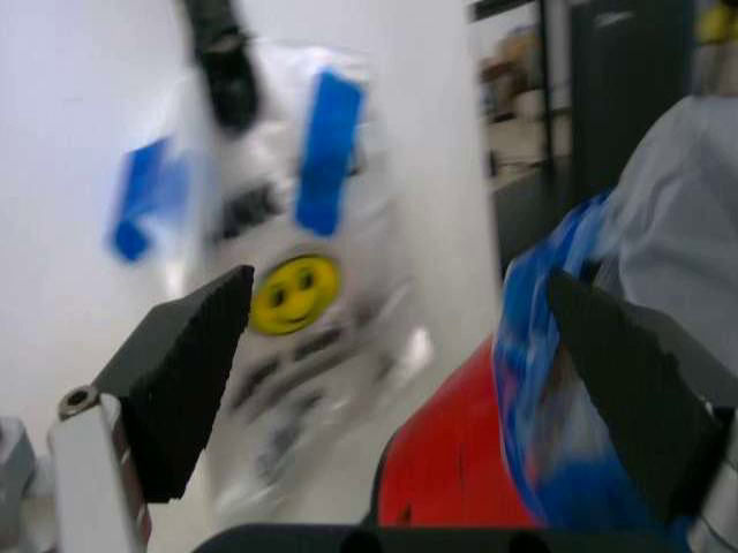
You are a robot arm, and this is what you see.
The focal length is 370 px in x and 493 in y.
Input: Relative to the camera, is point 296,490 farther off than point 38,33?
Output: Yes
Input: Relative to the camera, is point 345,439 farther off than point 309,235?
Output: Yes
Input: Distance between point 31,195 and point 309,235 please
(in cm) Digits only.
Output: 23.8
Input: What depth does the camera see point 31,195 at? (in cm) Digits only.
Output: 28.7
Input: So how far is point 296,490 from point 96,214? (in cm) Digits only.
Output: 31.6
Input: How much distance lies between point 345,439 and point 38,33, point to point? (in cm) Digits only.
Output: 44.1
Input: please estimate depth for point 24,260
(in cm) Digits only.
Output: 28.6
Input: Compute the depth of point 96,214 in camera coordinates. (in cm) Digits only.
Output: 31.5
